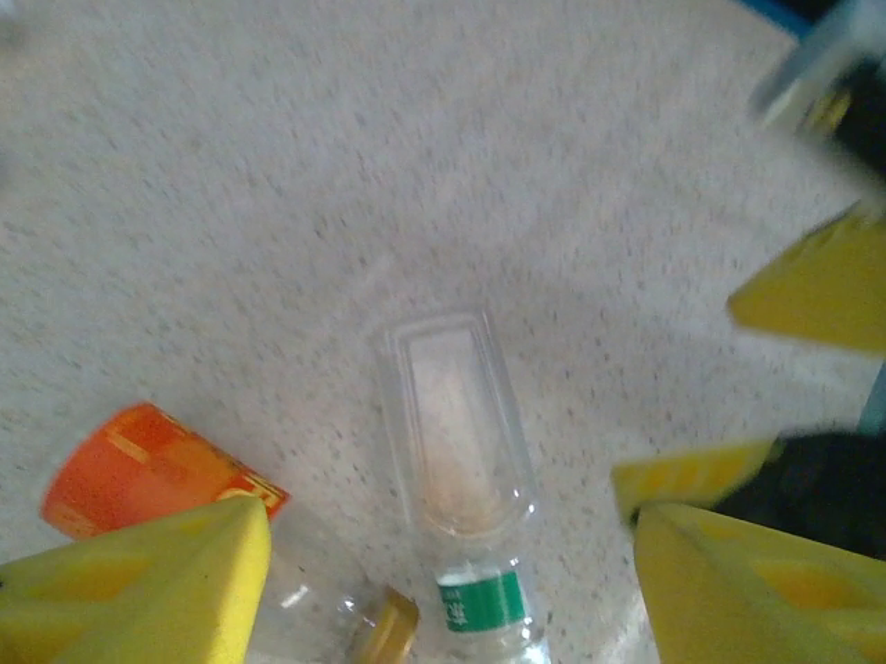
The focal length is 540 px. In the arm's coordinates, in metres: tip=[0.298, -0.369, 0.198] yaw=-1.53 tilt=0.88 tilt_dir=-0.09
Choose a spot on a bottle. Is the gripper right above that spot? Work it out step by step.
Bottle: pixel (463, 469)
Going straight down, the gripper lands at: (391, 546)
Gap right in the image ~ 0.036 m
Gap up in the image ~ 0.038 m
Image right, in the arm's axes = (cos(yaw), sin(yaw)) = (cos(-1.53), sin(-1.53)) = (0.041, -0.999)
Image up, in the arm's axes = (-sin(yaw), cos(yaw)) = (0.999, 0.041)
Move = gap right * image right + gap up * image up = 0.036 * (0.041, -0.999) + 0.038 * (0.999, 0.041) = (0.039, -0.034) m
Target = tip + move = (0.298, -0.369) + (0.039, -0.034) = (0.337, -0.403) m
Length of the move = sqrt(0.039**2 + (-0.034)**2) = 0.052 m
Lined up (within 0.02 m)? 0.052 >= 0.02, so no
